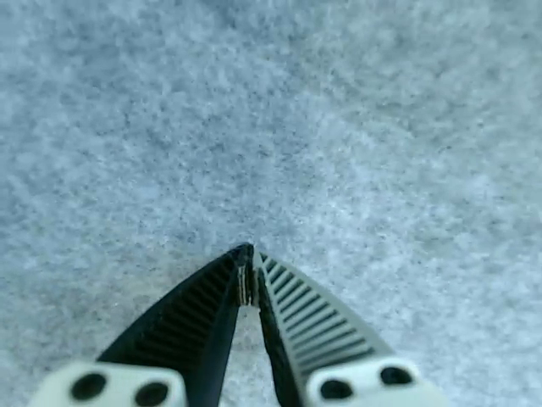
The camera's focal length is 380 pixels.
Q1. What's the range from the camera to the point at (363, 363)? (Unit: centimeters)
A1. 7.7 centimetres

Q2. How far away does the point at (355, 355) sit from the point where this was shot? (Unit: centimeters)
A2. 8.3 centimetres

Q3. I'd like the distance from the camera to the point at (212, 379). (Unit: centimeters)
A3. 9.1 centimetres

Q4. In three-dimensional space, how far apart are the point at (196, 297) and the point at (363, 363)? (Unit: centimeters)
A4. 4.7 centimetres

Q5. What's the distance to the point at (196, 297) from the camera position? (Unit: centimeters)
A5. 10.3 centimetres

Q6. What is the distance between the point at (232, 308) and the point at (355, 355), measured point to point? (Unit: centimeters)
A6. 4.1 centimetres

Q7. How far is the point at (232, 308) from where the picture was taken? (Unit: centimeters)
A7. 11.1 centimetres

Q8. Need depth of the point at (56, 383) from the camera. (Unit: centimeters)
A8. 7.0 centimetres

